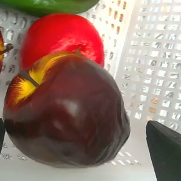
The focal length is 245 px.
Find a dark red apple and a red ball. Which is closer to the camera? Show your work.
Dark red apple: pixel (66, 108), depth ~ 12.3 cm
Red ball: pixel (61, 37), depth ~ 19.3 cm
Comparison: 12.3 < 19.3
Closer to the camera: dark red apple
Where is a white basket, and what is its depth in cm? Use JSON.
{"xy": [175, 25], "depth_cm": 26.4}
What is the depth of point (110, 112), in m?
0.137
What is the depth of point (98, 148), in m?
0.133
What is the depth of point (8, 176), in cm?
14.9
